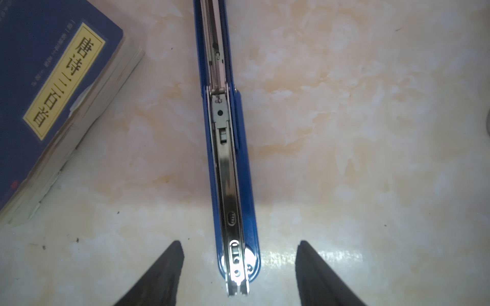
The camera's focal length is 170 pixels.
If someone said the dark blue booklet seen at (39,106) is to the right of the blue stapler seen at (228,169) in this photo, would they be right?
Answer:
No
Would moving the blue stapler seen at (228,169) rightward in the camera view bring it horizontally closer to the dark blue booklet seen at (39,106)?
Answer:
No
